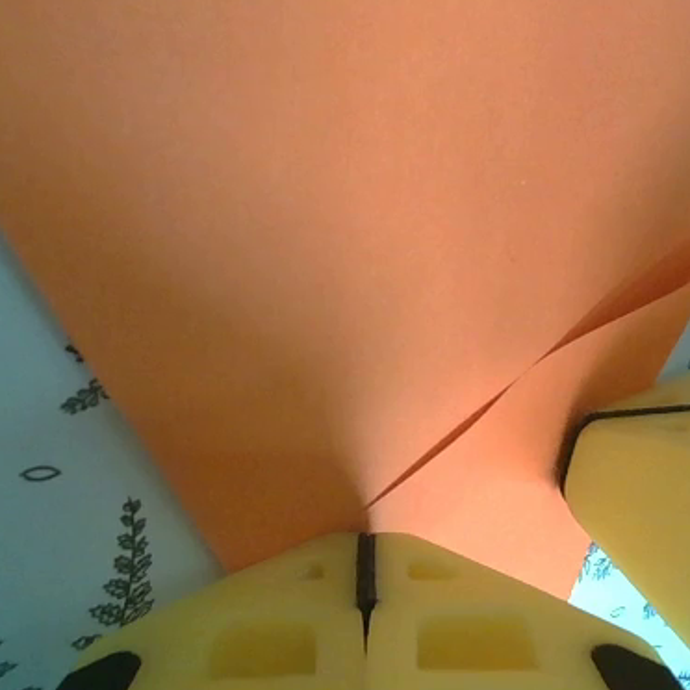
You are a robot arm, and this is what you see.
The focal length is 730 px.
**Question:** You're looking through the wrist camera. How would you move to aim straight at the orange sheet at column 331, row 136? In mm, please.
**Answer:** 4 millimetres left, then 55 millimetres up

